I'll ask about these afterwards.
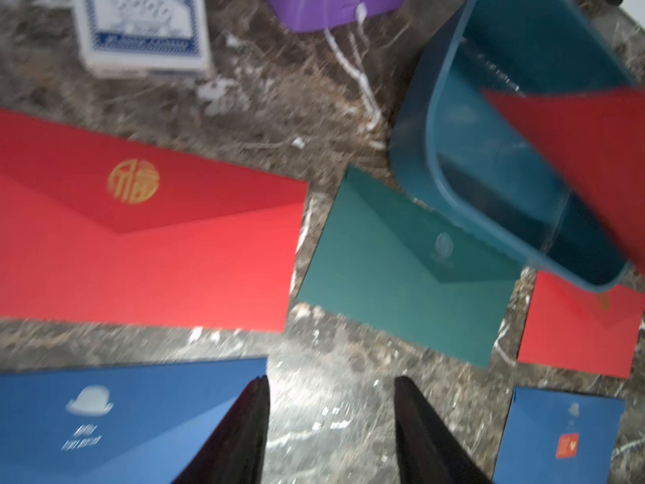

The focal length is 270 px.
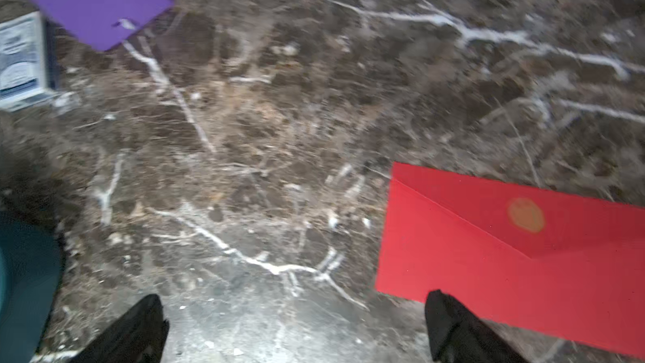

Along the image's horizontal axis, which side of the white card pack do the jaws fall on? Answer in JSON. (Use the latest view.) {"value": "right"}
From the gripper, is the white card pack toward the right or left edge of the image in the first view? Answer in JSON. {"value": "left"}
